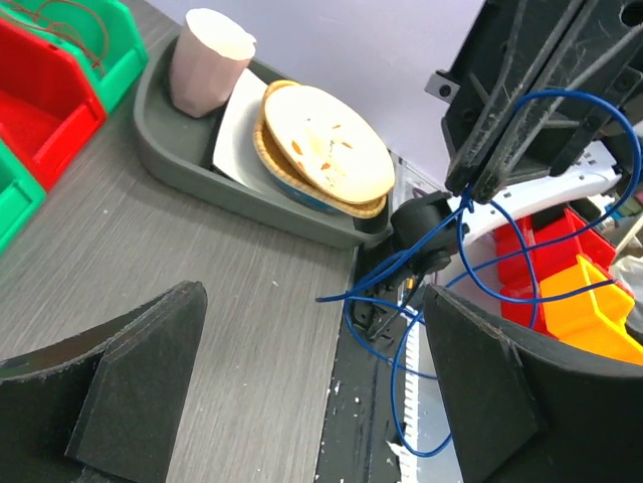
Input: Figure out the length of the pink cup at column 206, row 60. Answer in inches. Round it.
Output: The maximum extent of the pink cup at column 206, row 60 is roughly 5 inches.
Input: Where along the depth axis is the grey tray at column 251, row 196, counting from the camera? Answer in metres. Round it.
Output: The grey tray at column 251, row 196 is at a depth of 0.43 metres.
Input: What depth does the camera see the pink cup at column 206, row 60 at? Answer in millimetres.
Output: The pink cup at column 206, row 60 appears at a camera distance of 444 millimetres.
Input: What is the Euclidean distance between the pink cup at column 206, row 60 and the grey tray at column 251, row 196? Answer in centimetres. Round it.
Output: The 3D distance between the pink cup at column 206, row 60 and the grey tray at column 251, row 196 comes to 17 centimetres.
